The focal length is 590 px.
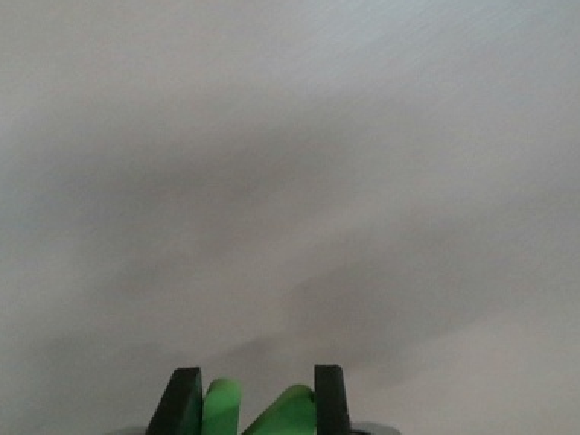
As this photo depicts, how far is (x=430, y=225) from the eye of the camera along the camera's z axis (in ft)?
0.65

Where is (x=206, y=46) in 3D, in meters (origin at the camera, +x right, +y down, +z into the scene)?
(-0.027, -0.055, 0.185)

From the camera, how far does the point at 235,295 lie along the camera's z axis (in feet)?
0.67

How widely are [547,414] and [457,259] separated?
0.225 ft

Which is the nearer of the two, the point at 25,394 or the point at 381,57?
the point at 381,57

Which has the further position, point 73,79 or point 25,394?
point 25,394

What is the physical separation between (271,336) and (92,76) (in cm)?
10.6

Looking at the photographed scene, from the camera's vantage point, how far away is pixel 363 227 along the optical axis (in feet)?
0.65

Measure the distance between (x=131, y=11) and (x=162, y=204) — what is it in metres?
0.06

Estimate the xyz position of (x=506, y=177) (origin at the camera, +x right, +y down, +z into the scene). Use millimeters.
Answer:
(72, -14, 195)

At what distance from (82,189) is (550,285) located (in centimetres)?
16.2

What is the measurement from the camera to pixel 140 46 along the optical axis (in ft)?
0.61

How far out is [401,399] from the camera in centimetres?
21.3

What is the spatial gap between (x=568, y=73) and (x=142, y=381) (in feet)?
0.58

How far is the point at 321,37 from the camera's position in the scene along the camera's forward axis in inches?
7.25

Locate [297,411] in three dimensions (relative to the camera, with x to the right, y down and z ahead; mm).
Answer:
(2, 49, 152)

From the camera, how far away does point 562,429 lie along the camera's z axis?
0.710 feet

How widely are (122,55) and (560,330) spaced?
6.92 inches

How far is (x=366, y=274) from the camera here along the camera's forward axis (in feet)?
0.66

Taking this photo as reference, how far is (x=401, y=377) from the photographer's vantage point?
212 millimetres

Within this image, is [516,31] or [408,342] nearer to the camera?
[516,31]
